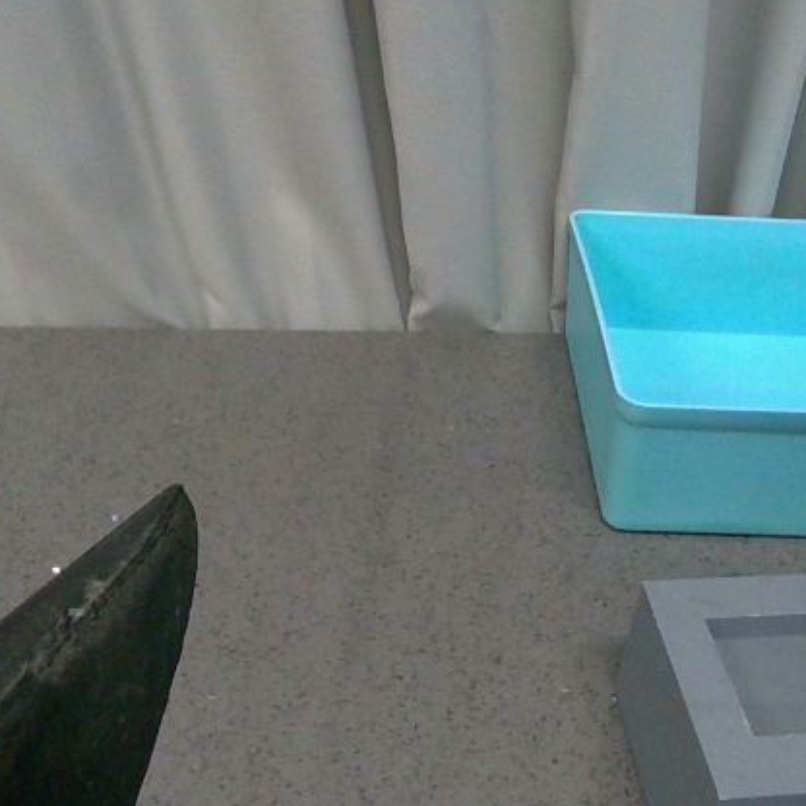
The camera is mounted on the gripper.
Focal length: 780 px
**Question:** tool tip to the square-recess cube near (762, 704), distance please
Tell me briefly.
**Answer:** Something like 24.9cm.

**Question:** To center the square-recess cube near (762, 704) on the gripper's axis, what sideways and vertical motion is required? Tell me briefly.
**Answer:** Move 11.4cm to the right and 19.2cm down.

